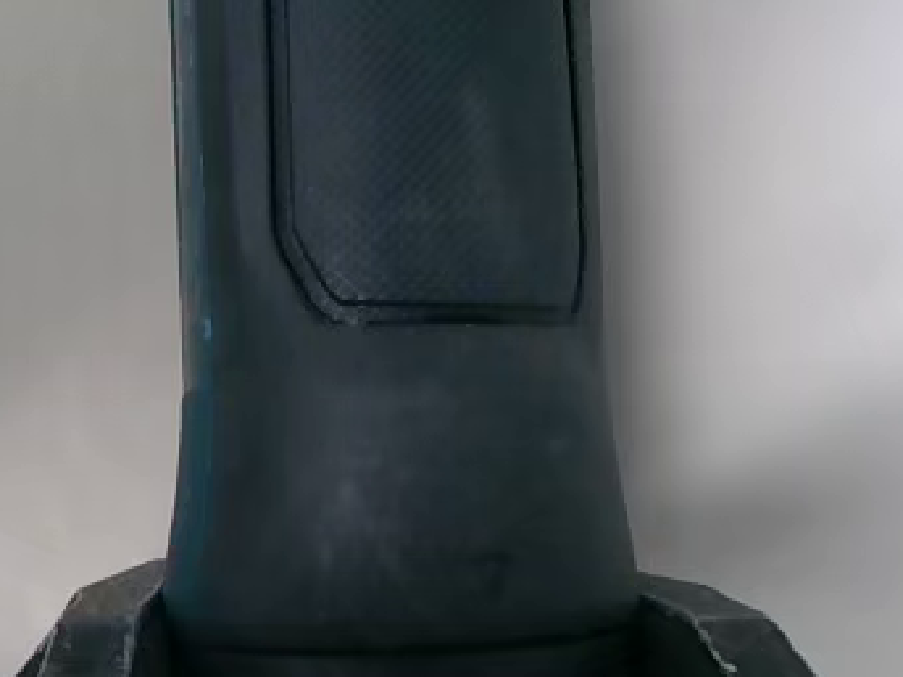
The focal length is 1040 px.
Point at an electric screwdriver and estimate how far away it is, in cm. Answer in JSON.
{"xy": [404, 559], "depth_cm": 7.3}
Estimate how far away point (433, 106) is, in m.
0.077
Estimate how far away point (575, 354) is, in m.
0.081
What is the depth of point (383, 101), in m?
0.077
